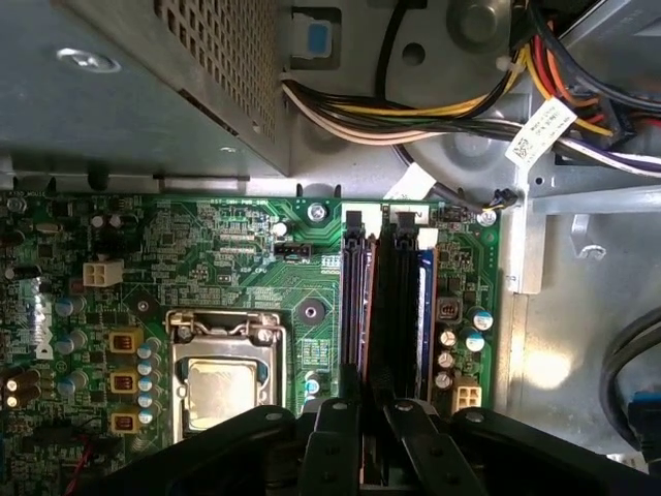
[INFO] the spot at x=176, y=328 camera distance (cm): 17.8
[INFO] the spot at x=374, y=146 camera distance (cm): 18.1
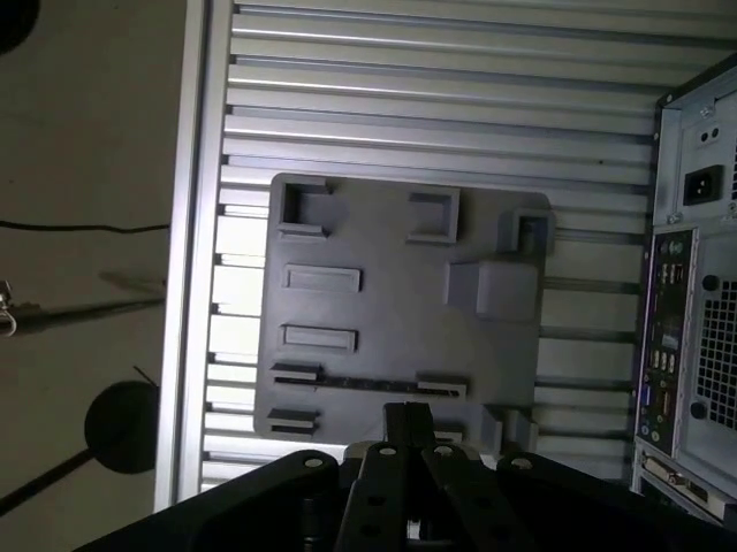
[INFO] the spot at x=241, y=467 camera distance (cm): 36.3
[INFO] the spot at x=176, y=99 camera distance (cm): 116.7
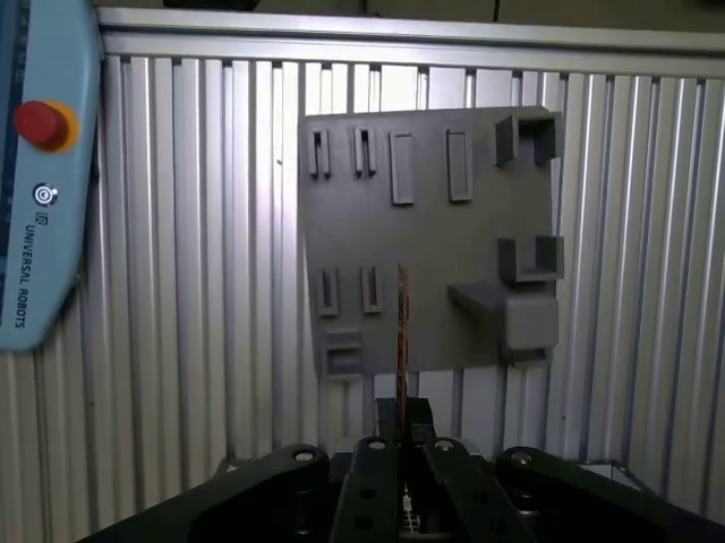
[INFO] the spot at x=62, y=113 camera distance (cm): 31.6
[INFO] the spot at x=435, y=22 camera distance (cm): 35.9
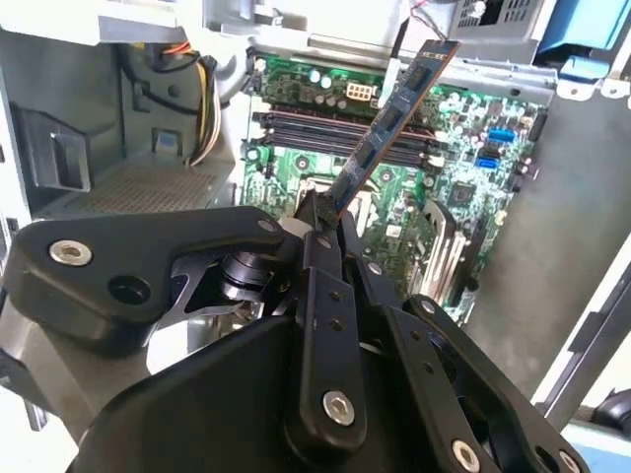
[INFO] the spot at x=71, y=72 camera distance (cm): 23.6
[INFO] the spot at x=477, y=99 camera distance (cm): 31.8
